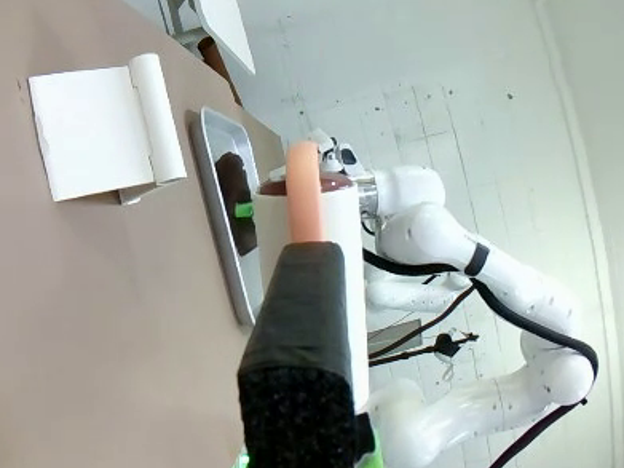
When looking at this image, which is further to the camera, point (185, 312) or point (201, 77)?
point (201, 77)

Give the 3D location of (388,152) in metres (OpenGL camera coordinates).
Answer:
(0.531, 0.563, -3.961)

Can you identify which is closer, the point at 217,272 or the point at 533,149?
the point at 217,272

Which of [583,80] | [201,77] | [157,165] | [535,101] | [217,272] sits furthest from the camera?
[535,101]

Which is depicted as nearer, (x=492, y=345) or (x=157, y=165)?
(x=157, y=165)

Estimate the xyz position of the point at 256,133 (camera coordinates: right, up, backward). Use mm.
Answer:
(-244, 448, -2546)

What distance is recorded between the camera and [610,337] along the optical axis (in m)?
3.699

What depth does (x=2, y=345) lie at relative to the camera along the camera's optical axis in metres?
0.308

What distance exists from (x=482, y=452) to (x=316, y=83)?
115.35 inches

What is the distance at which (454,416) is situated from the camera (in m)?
1.004

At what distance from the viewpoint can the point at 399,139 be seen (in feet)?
12.935

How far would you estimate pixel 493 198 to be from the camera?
386.1cm

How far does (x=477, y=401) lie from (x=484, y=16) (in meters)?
3.448

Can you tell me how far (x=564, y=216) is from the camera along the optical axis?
3.772m

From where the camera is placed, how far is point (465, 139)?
12.702 feet

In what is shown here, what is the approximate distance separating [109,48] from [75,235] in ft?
0.863

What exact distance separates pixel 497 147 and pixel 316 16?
155.5cm

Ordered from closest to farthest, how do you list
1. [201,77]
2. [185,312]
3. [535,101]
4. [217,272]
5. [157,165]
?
[157,165]
[185,312]
[217,272]
[201,77]
[535,101]

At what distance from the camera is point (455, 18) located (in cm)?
381.9

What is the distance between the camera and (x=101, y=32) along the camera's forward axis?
582 mm

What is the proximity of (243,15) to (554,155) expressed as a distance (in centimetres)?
236.7

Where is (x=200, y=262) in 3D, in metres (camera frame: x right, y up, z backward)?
(-0.144, -0.037, -0.739)

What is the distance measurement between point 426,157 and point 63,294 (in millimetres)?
3705
